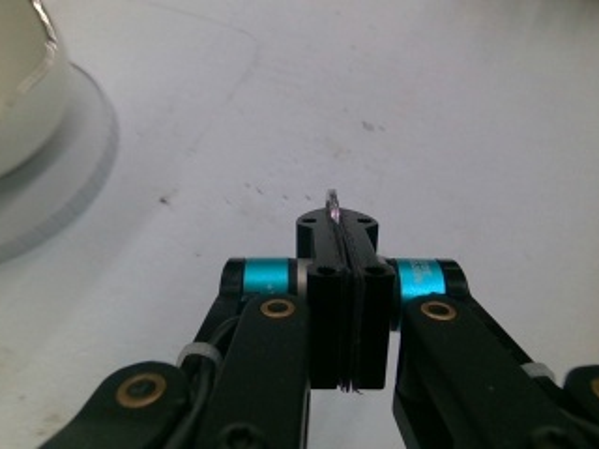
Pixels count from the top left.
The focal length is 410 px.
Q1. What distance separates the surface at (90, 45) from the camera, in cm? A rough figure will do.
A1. The depth is 32 cm.

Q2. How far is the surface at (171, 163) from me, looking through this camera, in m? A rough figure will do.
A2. Roughly 0.26 m.

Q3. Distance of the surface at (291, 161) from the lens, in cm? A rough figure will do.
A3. The depth is 27 cm.

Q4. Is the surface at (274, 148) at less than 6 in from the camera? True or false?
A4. false

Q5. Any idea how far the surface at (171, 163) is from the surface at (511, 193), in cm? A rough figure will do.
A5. Looks like 23 cm.

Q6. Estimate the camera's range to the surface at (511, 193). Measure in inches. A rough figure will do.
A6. I'd say 11 in.

